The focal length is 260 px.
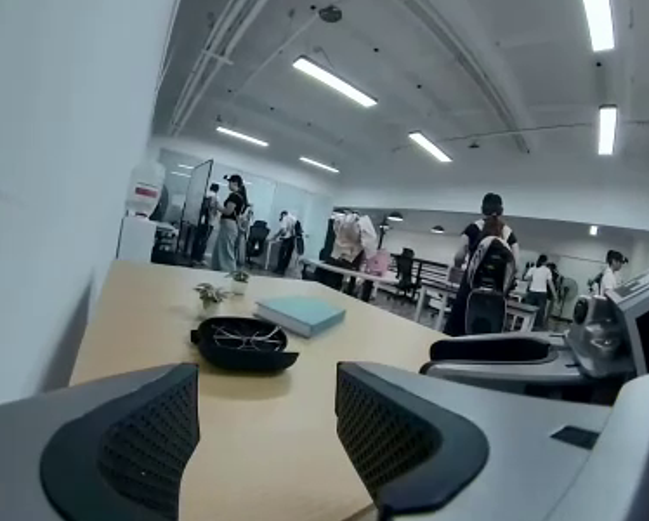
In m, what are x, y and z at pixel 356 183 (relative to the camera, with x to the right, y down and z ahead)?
(0.724, -1.653, 5.563)

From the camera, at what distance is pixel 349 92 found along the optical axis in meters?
2.867

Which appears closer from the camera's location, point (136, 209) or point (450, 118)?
point (136, 209)

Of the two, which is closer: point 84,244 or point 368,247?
point 84,244

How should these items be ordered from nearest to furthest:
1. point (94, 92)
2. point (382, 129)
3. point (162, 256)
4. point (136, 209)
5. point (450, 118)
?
point (94, 92)
point (136, 209)
point (162, 256)
point (450, 118)
point (382, 129)

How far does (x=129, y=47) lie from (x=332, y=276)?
2.905 metres

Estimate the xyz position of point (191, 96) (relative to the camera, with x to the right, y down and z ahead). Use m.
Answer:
(-2.033, -2.623, 3.316)

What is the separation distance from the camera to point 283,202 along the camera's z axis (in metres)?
5.187

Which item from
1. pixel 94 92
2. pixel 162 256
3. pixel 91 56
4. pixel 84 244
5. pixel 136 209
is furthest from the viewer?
pixel 162 256

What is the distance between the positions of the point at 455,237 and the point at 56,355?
6240 millimetres

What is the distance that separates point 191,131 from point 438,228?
560.8 cm

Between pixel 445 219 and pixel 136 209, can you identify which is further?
pixel 445 219

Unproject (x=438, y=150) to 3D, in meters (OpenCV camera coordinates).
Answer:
(1.968, -1.797, 4.145)

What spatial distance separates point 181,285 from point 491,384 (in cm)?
79.9

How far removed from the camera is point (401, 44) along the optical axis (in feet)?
9.041

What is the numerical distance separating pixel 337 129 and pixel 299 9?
3.202 meters

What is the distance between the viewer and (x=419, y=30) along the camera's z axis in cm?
245.7

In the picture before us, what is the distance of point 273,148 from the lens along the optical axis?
16.573 ft

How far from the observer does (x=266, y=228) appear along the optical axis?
5.161 metres

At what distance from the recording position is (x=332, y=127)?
5.431 metres

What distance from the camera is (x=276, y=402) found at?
1.115ft

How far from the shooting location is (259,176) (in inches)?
198.67

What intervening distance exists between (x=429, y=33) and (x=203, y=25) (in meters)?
2.902
